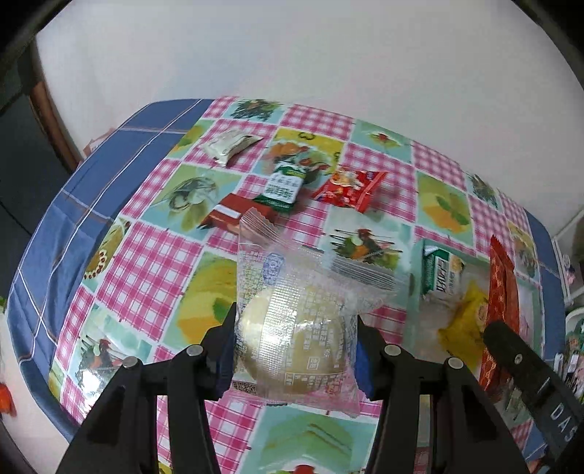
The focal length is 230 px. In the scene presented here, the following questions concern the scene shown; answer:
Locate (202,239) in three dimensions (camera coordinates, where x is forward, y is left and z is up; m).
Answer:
(0.255, 0.107, 0.013)

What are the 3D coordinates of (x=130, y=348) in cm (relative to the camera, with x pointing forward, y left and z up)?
(18.5, 18.0, -10.9)

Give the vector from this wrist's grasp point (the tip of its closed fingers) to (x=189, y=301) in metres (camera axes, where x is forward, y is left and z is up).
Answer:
(0.089, 0.109, -0.020)

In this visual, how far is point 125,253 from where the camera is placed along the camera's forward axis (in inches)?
9.46

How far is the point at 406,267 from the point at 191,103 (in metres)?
0.587

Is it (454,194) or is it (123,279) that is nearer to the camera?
(123,279)

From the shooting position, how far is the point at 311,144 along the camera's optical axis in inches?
13.18

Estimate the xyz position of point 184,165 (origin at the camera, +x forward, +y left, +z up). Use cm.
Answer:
(31.5, 17.3, 13.8)

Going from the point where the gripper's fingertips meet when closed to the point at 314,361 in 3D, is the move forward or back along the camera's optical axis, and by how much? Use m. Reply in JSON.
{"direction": "back", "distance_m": 0.051}

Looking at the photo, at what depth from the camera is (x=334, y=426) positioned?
0.542 ft

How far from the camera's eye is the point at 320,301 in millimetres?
88

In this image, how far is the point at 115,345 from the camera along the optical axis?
183mm

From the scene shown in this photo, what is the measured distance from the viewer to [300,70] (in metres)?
0.328

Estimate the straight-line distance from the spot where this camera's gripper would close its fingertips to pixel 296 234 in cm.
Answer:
14.4

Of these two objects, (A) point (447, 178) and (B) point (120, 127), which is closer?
(A) point (447, 178)

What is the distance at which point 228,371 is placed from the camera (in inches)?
2.94

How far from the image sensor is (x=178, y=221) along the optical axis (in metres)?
0.266

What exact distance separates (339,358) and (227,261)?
0.187 m

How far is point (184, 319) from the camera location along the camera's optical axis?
20.9 centimetres

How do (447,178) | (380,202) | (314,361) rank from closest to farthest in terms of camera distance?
(314,361) → (380,202) → (447,178)

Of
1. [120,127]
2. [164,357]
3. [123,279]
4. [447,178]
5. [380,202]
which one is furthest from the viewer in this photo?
[120,127]

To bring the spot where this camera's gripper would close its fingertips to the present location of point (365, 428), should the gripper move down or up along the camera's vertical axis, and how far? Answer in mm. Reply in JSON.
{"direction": "down", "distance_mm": 144}

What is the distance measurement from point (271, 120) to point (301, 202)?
0.641 ft

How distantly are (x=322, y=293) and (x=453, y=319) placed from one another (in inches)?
8.71

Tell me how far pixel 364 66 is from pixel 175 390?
47.2cm

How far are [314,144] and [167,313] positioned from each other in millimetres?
321

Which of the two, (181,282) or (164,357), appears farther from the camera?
(181,282)
